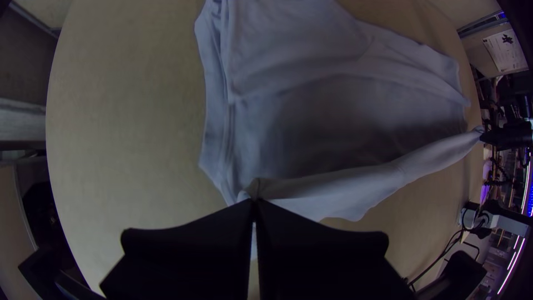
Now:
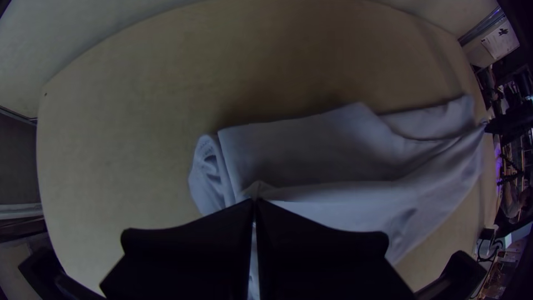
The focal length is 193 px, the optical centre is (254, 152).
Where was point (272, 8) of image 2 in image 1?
out of view
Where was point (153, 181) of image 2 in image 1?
[167, 27]
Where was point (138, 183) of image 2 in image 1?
[154, 29]
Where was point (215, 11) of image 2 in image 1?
out of view
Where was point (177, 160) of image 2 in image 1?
[191, 15]
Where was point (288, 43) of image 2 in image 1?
out of view
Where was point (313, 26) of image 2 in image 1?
out of view
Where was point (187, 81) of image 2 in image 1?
out of view
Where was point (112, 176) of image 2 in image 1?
[134, 29]
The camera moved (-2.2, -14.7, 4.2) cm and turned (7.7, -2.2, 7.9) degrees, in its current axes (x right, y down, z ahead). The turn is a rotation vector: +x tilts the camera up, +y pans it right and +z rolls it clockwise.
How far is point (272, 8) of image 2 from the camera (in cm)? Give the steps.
Same point in image 1: out of view, so can't triangulate
Depth by eye ≈ 21.5 cm
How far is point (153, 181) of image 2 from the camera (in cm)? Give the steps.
Same point in image 1: (167, 27)
Lens distortion: too large to triangulate
Depth by eye ≈ 17.3 cm
